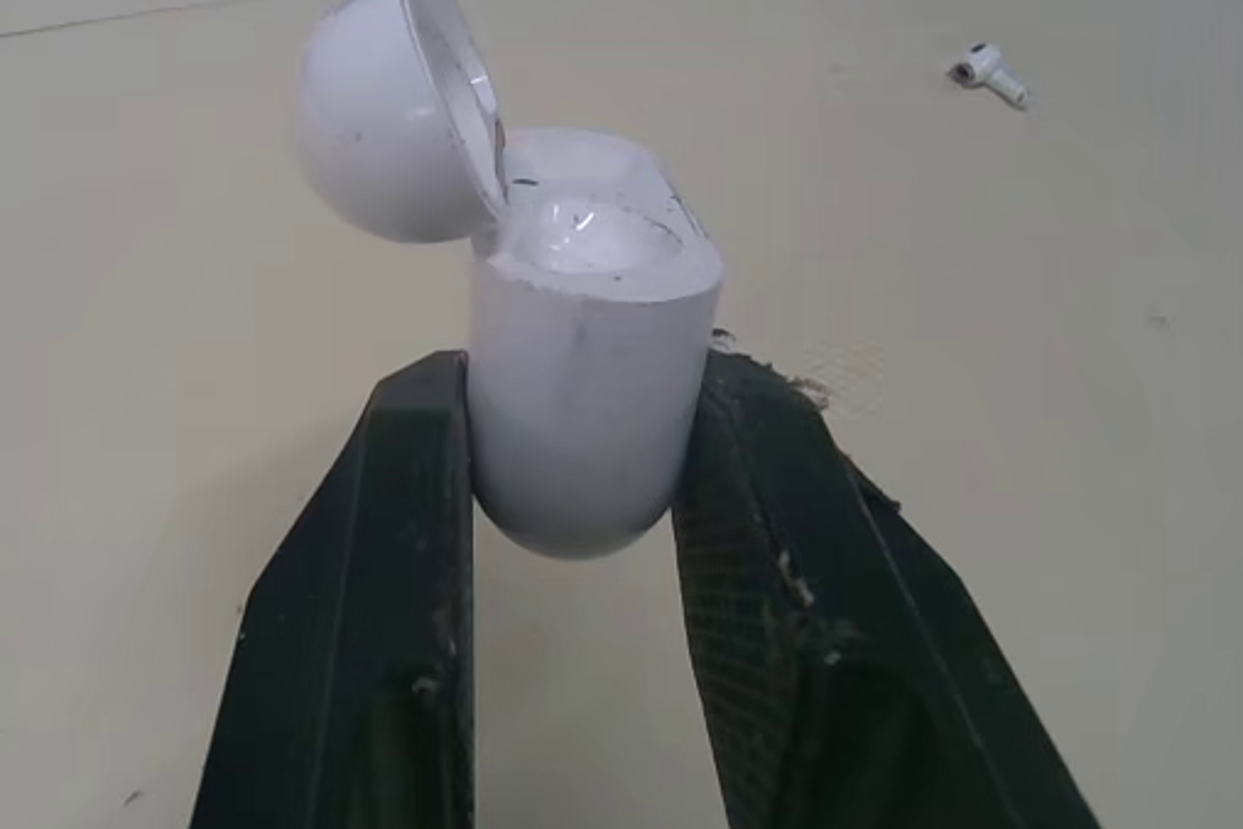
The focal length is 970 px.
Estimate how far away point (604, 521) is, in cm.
8.1
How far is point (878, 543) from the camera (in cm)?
6.6
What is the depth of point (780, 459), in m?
0.07
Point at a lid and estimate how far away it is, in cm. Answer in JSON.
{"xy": [400, 128], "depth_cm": 7.2}
